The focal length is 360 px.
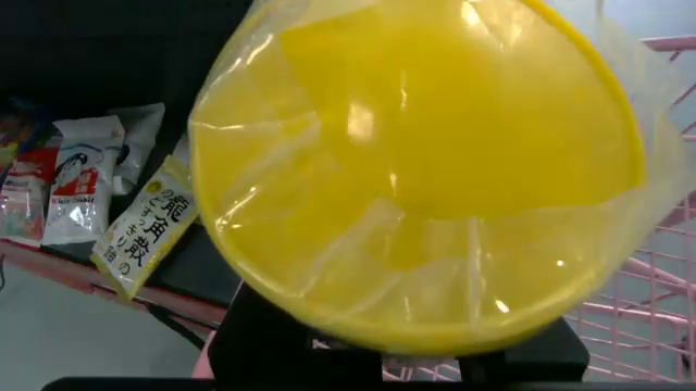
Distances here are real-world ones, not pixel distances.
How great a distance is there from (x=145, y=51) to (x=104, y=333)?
3.040 ft

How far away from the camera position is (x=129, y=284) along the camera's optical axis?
19.20 inches

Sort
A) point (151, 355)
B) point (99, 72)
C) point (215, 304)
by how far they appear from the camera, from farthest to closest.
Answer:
point (151, 355) → point (99, 72) → point (215, 304)

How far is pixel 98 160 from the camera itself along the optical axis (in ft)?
1.911

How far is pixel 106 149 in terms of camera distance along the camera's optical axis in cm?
58.6

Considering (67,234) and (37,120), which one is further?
(37,120)

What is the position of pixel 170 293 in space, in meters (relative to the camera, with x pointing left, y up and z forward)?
(0.244, -0.133, 0.494)

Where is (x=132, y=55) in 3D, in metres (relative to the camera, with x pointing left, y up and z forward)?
(0.339, 0.224, 0.562)

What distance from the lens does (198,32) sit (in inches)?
19.13

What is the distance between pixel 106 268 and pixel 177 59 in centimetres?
32.6

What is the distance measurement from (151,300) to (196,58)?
14.10 inches

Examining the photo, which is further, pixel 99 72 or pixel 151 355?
pixel 151 355

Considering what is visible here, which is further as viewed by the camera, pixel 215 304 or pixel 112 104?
pixel 112 104

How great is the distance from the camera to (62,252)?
577 mm

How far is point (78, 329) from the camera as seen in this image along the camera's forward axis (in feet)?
3.647

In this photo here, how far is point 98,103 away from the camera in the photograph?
698 mm

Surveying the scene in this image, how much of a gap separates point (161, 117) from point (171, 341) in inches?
26.49

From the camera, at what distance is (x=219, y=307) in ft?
1.534

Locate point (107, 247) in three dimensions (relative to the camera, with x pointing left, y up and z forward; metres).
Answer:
(0.352, -0.073, 0.524)

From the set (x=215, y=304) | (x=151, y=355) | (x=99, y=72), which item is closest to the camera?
(x=215, y=304)

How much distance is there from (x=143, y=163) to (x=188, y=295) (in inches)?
10.51

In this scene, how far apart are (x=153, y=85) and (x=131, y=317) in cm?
78.8

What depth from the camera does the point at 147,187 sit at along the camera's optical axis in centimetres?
55.9
